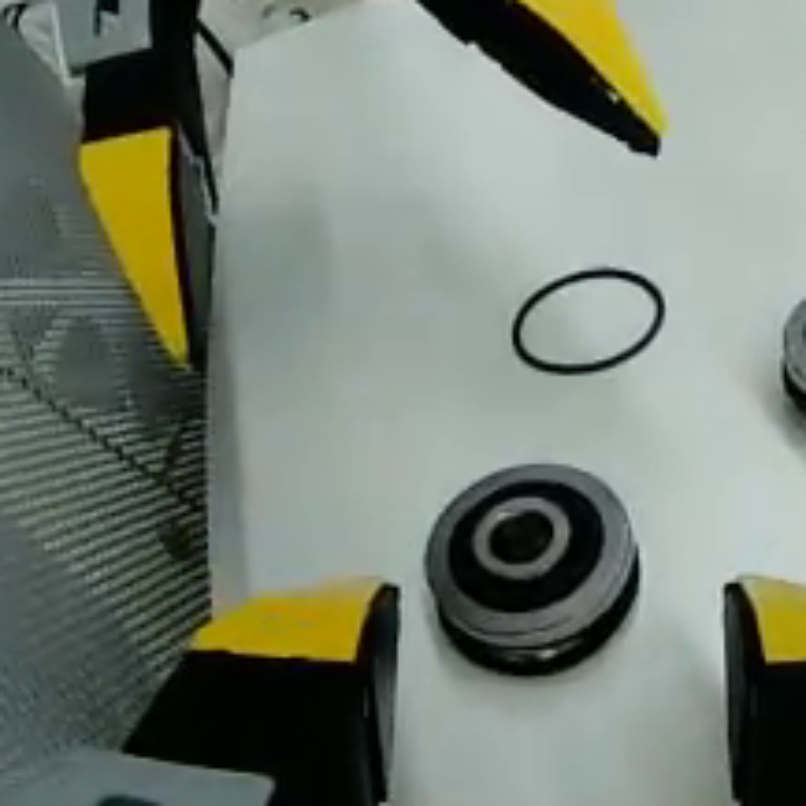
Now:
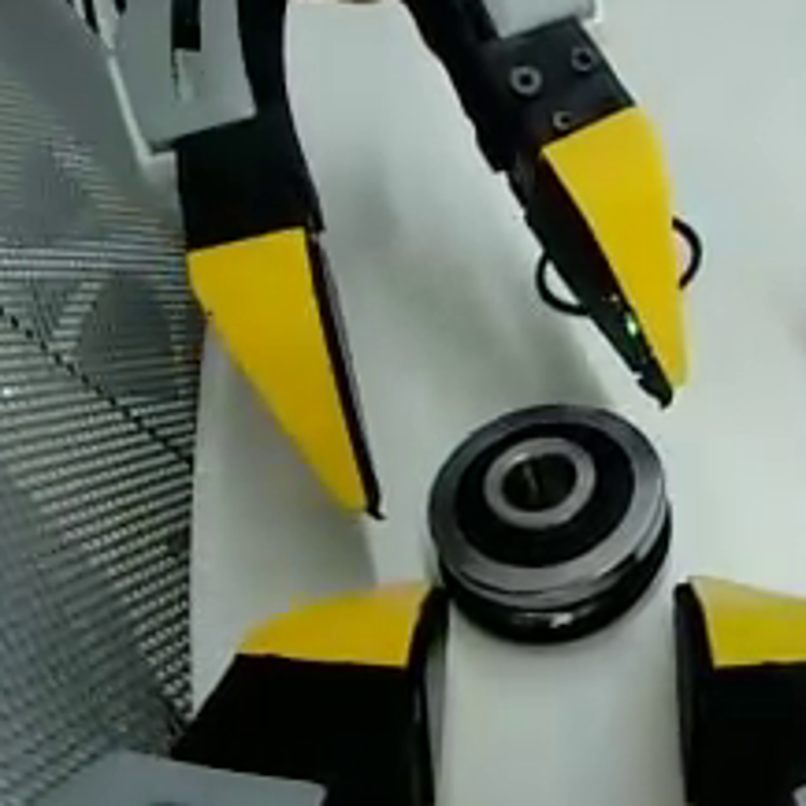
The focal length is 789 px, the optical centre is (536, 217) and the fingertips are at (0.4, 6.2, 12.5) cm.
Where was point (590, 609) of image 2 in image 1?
[571, 646]
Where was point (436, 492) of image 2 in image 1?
[431, 544]
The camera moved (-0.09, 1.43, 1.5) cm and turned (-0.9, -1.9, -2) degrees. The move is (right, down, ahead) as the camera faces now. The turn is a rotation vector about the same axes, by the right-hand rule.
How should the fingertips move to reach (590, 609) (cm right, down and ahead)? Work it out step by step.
Match in image 1: (571, 646)
Lens distortion: too large to triangulate
Depth by eye ~ 11.7 cm
Right of the camera ~ 0.9 cm
Down from the camera ~ 6.4 cm
From the fingertips = (right, down, depth) - fingertips = (0.9, 6.4, 11.7) - (0.4, 6.2, 12.5) = (0.5, 0.2, -0.8) cm
Would closing now pinch that exact spot? yes
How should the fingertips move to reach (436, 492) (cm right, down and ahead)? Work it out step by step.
Match in image 1: (431, 544)
Lens distortion: too large to triangulate
Depth by eye ~ 13.6 cm
Right of the camera ~ -1.8 cm
Down from the camera ~ 5.0 cm
From the fingertips = (right, down, depth) - fingertips = (-1.8, 5.0, 13.6) - (0.4, 6.2, 12.5) = (-2.2, -1.2, 1.1) cm
Would closing now pinch that exact spot? maybe
